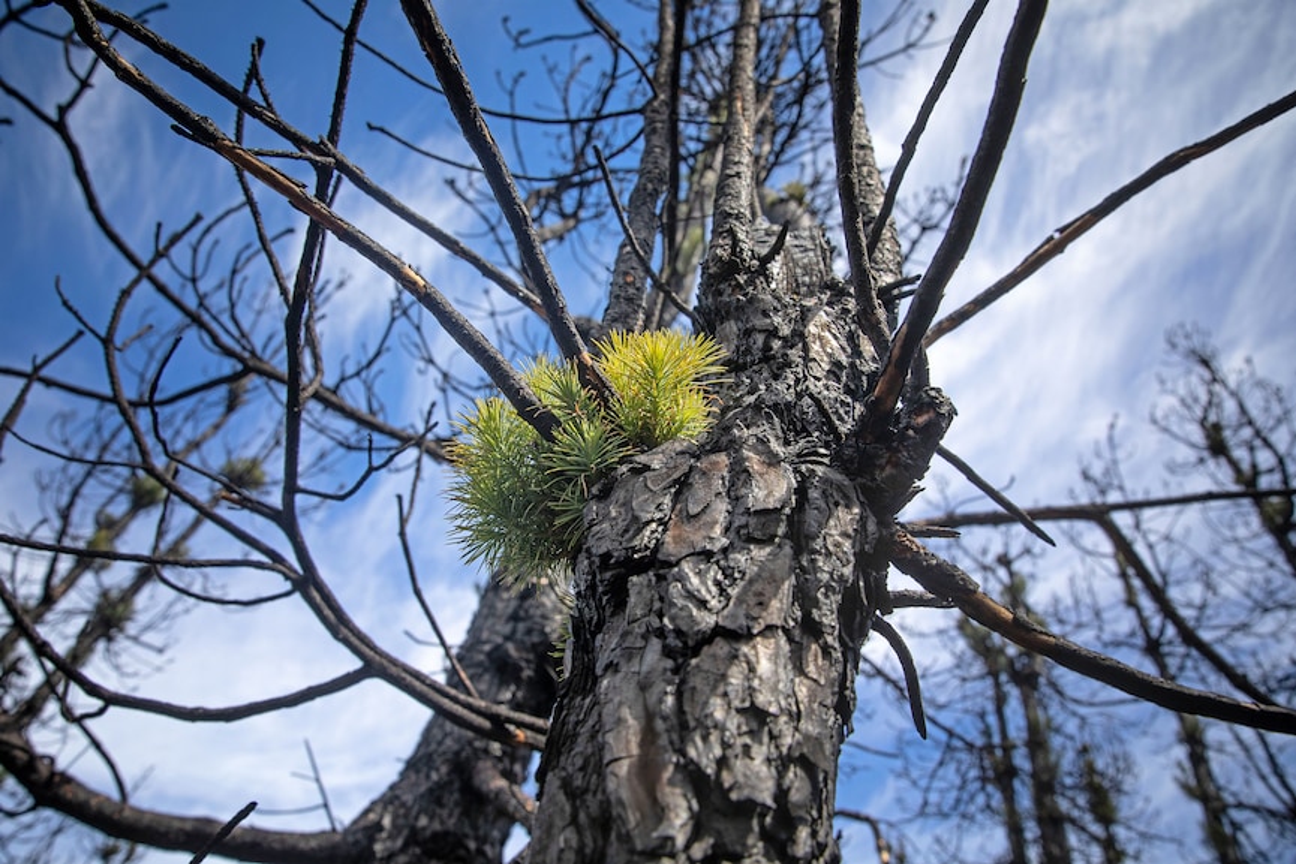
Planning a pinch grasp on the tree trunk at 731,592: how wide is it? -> 29.6cm.
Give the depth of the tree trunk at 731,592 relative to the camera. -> 78.6cm.
